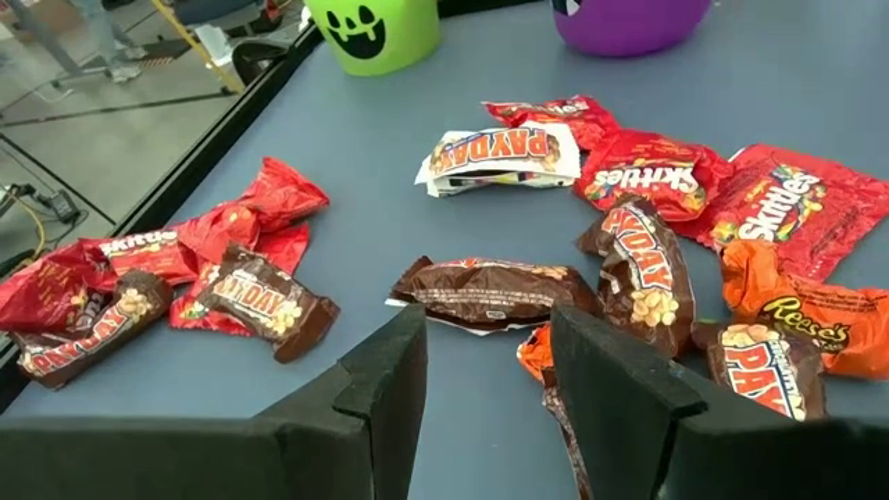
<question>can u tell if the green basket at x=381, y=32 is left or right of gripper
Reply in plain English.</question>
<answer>left</answer>
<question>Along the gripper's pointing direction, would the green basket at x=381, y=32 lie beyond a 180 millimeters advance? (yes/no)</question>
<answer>Yes.</answer>
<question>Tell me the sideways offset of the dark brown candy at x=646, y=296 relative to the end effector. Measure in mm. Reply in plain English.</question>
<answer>Estimate: 67 millimeters right.</answer>
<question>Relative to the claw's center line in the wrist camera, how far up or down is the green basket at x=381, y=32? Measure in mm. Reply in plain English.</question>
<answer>Just 106 millimeters up.</answer>
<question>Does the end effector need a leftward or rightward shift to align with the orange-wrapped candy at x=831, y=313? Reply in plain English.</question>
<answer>Going by the photo, right.</answer>
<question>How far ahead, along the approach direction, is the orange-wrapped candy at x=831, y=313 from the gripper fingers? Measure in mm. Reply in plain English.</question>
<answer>54 millimeters in the pointing direction.</answer>
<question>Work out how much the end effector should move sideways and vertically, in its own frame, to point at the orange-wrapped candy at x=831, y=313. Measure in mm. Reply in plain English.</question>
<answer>Go 134 millimeters right and 22 millimeters down.</answer>
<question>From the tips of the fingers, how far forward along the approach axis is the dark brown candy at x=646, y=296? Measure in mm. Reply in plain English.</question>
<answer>The dark brown candy at x=646, y=296 is 63 millimeters ahead.</answer>
